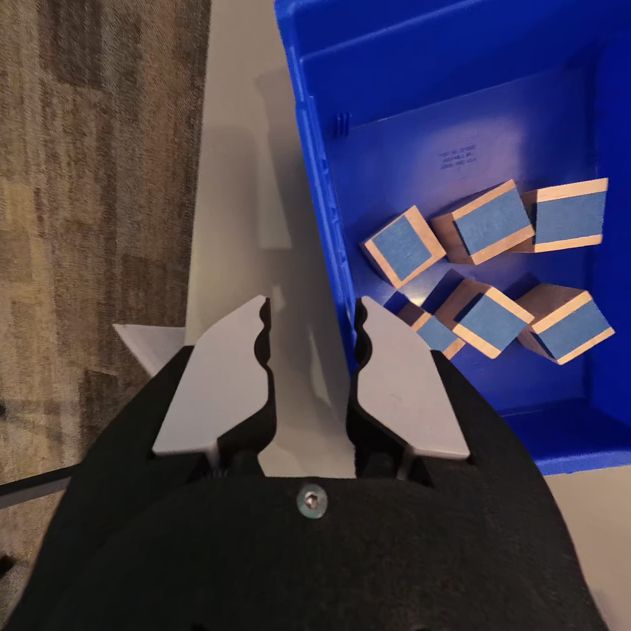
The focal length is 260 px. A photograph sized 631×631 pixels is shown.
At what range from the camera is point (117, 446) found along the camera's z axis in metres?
0.06

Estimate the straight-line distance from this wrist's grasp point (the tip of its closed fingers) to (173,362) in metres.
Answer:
0.08

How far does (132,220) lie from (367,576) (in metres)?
1.17

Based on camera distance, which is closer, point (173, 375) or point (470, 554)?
point (470, 554)

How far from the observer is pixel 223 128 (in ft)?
0.65

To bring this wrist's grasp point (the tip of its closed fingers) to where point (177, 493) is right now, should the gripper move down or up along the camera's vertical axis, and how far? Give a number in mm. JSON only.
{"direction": "down", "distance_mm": 42}

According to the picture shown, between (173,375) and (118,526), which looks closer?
(118,526)

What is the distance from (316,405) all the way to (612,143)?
285mm

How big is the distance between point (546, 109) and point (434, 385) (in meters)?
0.22

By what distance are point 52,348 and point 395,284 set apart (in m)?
1.46

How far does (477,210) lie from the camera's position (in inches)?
6.39

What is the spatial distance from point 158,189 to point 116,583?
43.61 inches

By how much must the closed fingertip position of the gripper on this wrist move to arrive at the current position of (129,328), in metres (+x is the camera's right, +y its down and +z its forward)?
(-0.371, 0.033, 0.385)

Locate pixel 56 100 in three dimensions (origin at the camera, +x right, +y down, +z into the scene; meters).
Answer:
(-0.838, -0.695, 0.857)

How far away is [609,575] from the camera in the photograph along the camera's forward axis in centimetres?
28.3

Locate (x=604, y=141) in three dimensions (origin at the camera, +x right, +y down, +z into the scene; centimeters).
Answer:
(19.0, -11.4, 17.4)

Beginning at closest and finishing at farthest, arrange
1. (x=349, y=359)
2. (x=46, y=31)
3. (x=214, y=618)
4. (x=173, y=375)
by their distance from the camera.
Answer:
(x=214, y=618) < (x=173, y=375) < (x=349, y=359) < (x=46, y=31)

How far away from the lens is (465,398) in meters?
0.07

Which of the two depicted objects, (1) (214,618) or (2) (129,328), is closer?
(1) (214,618)

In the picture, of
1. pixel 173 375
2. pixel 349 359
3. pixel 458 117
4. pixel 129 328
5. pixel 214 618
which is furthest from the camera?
pixel 129 328

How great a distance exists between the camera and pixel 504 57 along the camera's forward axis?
0.15 meters

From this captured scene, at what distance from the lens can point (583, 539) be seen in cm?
27.3

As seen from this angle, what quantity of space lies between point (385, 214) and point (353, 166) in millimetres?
42

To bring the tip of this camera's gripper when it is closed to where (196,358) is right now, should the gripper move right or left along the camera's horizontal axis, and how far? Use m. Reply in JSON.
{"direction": "left", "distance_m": 0.038}

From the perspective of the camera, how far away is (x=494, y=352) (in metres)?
0.18

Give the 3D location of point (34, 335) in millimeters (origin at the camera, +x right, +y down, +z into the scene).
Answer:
(-1142, 81, 1074)

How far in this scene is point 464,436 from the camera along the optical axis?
0.07 metres
